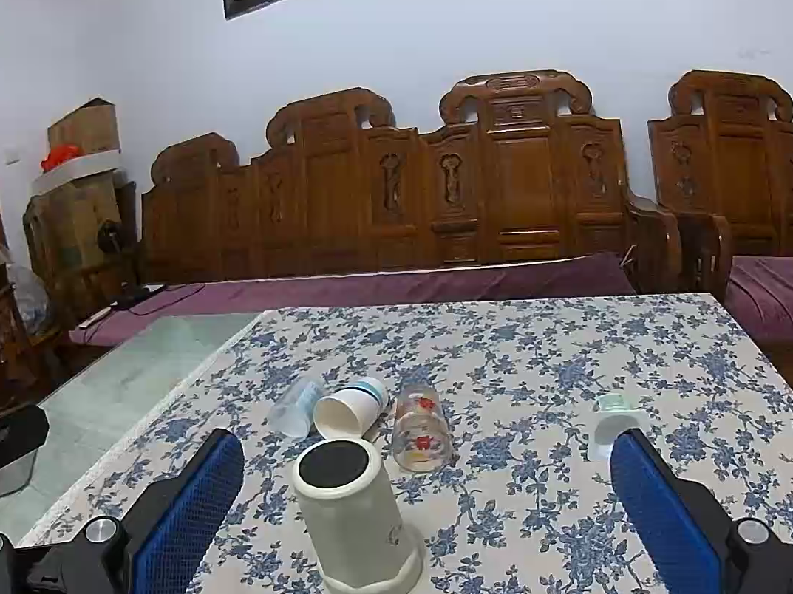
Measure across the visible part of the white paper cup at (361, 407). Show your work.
Actual size ≈ 9.9 cm
Opposite edges: (317, 429), (387, 395)
Size in pixels = sqrt((387 - 317)^2 + (429 - 395)^2) = 78 px
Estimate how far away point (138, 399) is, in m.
0.71
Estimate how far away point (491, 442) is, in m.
0.52
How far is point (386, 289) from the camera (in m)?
1.40
